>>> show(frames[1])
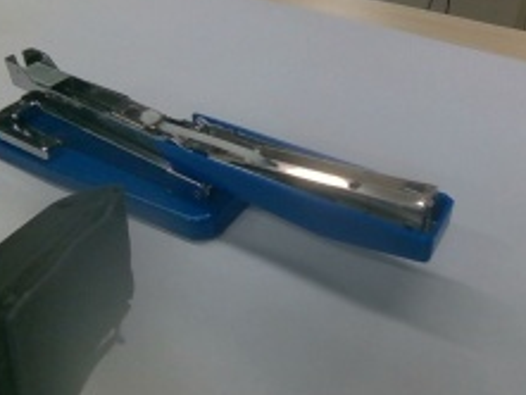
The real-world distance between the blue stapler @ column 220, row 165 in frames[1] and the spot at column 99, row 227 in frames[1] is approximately 11.5 centimetres.
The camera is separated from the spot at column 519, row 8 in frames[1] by 126.8 centimetres.
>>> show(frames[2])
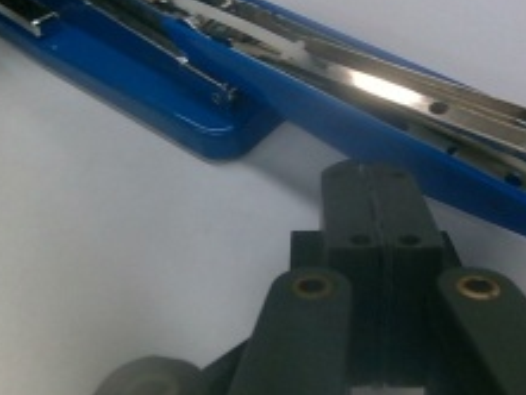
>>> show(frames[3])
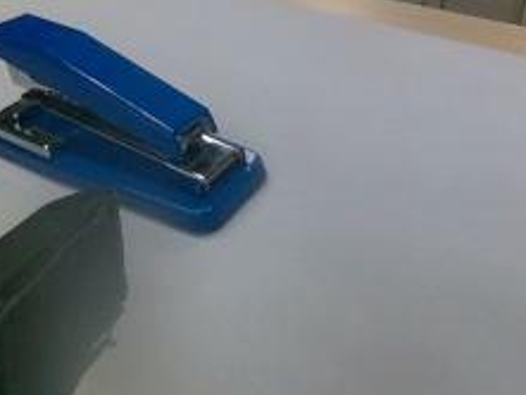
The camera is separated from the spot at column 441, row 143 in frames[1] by 24.9 centimetres.
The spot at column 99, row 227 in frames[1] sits 8.2 centimetres from the camera.
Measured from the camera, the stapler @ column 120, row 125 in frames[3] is 22.1 centimetres away.
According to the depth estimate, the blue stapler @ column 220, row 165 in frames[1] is 19.5 centimetres from the camera.
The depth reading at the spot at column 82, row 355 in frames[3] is 8.1 centimetres.
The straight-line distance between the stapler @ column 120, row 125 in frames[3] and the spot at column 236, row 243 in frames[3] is 7.0 centimetres.
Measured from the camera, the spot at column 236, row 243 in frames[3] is 20.9 centimetres away.
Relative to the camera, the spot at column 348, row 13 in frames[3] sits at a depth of 42.6 centimetres.
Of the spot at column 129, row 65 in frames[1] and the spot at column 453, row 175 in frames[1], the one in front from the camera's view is the spot at column 453, row 175 in frames[1].
